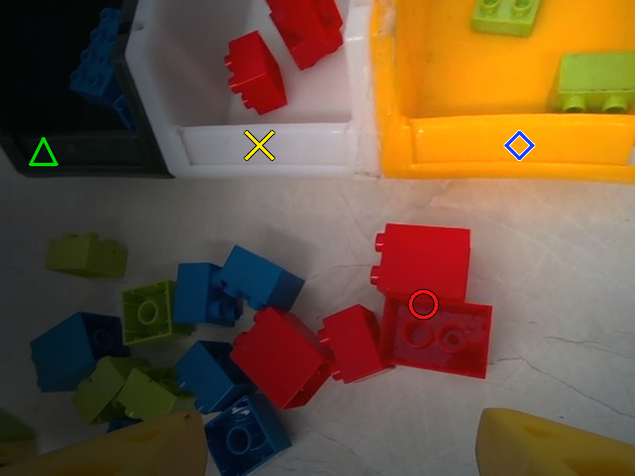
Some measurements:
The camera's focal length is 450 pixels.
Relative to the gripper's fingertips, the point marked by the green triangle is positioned 0.182 m to the left, 0.015 m up and 0.208 m forward.
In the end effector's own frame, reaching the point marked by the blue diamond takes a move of 0.078 m to the right, 0.035 m up and 0.124 m forward.
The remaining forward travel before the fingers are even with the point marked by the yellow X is 0.161 m.
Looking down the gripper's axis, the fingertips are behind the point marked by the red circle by 0.108 m.
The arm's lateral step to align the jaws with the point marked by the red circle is 0.040 m to the right.
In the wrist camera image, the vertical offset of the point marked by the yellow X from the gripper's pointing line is 0.027 m up.
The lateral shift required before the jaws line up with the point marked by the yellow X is 0.039 m to the left.
